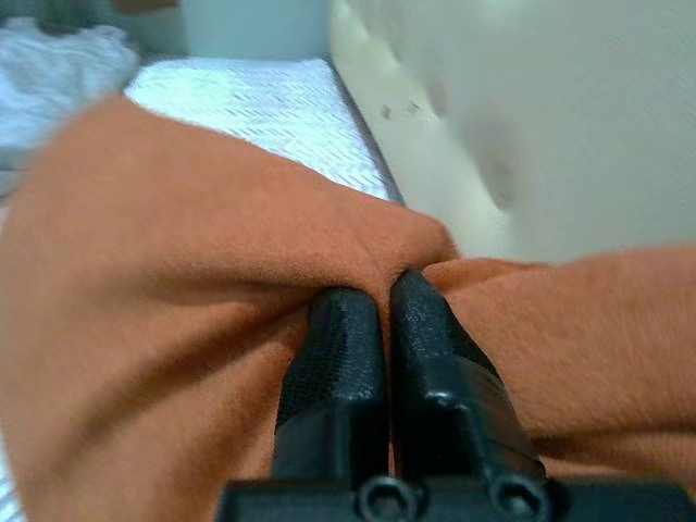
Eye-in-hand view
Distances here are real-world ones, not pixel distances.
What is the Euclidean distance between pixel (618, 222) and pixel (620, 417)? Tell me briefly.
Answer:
Between pixel (618, 222) and pixel (620, 417), the distance is 20.8 centimeters.
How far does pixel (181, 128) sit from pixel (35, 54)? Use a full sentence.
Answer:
In the real scene, pixel (35, 54) and pixel (181, 128) are separated by 94.6 centimeters, point to point.
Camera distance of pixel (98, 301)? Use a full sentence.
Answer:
Relative to the camera, pixel (98, 301) sits at a depth of 11.1 centimeters.
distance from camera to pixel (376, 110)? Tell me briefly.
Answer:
Measured from the camera, pixel (376, 110) is 69.4 centimeters away.
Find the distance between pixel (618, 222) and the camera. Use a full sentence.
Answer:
From where the picture was taken, pixel (618, 222) is about 24.7 centimeters away.
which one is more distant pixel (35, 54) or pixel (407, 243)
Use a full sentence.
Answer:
Of the pair pixel (35, 54) and pixel (407, 243), the one farther out is pixel (35, 54).
